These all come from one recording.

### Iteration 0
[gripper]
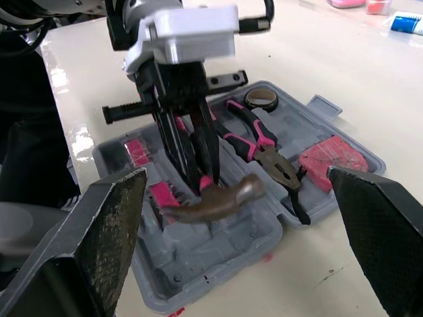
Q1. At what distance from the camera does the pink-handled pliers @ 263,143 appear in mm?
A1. 286 mm


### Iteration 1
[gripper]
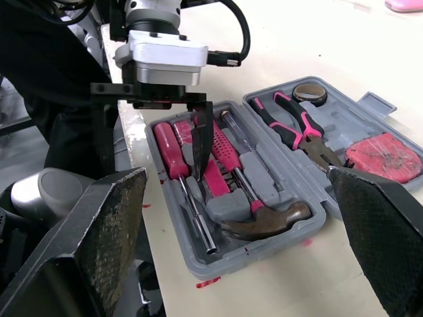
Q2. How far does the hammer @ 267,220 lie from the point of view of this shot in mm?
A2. 215 mm

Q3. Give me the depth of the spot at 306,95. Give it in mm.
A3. 339 mm

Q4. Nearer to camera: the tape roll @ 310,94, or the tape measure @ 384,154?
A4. the tape measure

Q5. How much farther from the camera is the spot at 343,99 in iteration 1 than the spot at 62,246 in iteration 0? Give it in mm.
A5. 271 mm


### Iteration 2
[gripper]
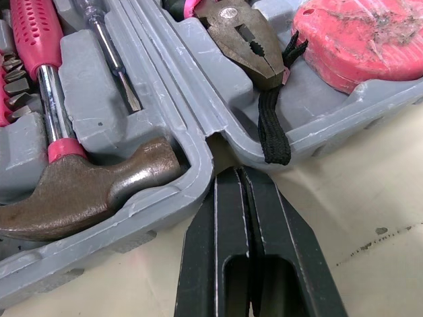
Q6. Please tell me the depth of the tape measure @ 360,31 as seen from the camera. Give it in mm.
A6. 106 mm

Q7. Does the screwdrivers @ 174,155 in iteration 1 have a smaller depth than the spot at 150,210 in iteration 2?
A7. nope

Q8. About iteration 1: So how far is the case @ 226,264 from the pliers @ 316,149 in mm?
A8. 151 mm

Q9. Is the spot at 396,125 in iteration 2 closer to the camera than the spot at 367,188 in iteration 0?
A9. nope

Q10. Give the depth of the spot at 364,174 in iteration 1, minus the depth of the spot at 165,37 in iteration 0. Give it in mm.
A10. -48 mm

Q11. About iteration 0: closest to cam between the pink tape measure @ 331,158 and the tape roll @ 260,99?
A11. the pink tape measure

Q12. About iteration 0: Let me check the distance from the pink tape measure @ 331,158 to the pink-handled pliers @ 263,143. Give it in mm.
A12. 71 mm

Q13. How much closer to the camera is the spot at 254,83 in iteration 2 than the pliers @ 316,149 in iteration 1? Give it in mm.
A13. 160 mm

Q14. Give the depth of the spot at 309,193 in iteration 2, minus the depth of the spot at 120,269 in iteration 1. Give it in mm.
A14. 31 mm

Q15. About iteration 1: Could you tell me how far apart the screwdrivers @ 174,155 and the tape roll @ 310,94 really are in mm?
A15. 197 mm

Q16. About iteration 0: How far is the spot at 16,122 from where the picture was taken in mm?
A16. 780 mm

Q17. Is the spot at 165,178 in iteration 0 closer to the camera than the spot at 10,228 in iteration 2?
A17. nope

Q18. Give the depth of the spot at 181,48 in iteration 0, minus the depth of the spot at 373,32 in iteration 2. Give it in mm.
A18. 31 mm

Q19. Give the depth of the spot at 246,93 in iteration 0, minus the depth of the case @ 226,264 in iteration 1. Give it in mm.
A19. 163 mm

